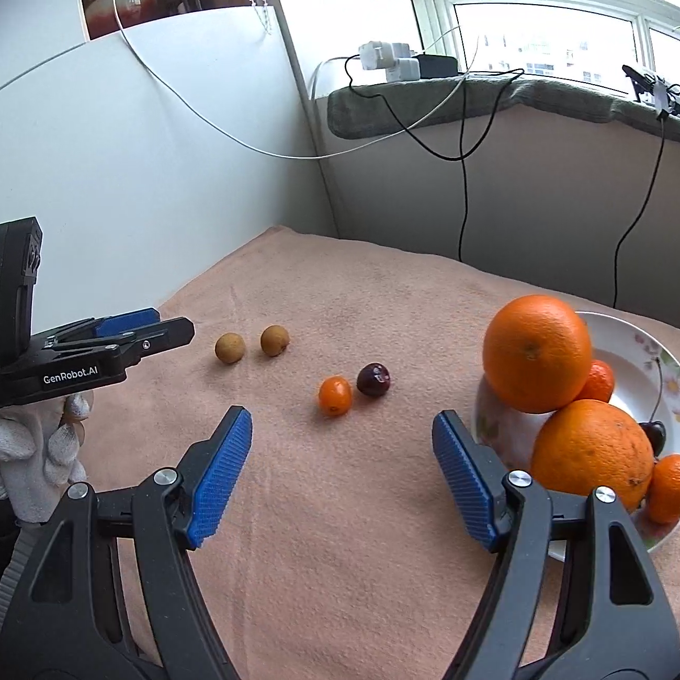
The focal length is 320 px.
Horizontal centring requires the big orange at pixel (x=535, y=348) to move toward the left.
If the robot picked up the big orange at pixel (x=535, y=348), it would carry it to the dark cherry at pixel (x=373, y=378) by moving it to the left in the frame.
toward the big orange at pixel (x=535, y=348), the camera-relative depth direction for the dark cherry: closer
